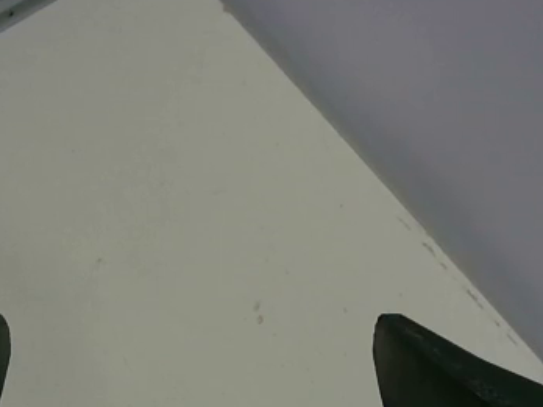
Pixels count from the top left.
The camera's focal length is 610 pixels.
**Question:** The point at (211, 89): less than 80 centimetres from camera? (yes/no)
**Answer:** Yes

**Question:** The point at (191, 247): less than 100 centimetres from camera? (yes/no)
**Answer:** Yes

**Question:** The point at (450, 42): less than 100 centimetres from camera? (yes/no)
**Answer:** Yes

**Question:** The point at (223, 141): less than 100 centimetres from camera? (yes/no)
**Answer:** Yes

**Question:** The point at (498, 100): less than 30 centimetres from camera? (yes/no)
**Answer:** No

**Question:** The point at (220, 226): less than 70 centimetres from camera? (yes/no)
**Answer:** Yes

